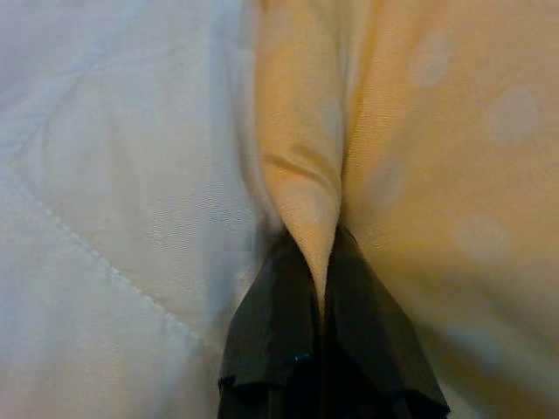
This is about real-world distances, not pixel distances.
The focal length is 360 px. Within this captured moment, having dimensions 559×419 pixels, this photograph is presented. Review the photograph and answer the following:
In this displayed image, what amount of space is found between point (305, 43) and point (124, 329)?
78mm

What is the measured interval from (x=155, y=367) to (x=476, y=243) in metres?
0.07

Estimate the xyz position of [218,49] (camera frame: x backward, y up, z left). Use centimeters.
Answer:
(-9.3, 4.2, 1.6)

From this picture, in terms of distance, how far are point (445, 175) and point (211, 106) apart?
58mm

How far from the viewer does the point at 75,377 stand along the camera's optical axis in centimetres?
7.2

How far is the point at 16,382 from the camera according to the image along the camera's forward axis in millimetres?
70

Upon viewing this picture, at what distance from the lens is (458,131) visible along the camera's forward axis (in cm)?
8.0

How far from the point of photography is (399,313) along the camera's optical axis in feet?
0.21

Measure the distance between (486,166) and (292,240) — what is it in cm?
4.5

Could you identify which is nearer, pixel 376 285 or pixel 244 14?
pixel 376 285

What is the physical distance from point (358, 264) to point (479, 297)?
25 mm

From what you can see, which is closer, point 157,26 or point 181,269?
point 181,269

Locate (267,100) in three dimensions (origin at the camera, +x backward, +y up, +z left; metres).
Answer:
(-0.088, 0.027, 0.003)

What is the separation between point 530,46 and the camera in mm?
77

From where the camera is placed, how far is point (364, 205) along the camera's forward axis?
89mm

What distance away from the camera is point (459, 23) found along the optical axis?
0.08 meters

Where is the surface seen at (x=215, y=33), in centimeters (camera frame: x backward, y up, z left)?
(-9.4, 4.7, 1.7)

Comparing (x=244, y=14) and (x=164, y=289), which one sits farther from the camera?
(x=244, y=14)

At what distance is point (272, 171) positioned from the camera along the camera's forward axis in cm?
8.5

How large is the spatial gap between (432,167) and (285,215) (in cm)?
3.6

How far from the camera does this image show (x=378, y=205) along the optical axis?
88 mm
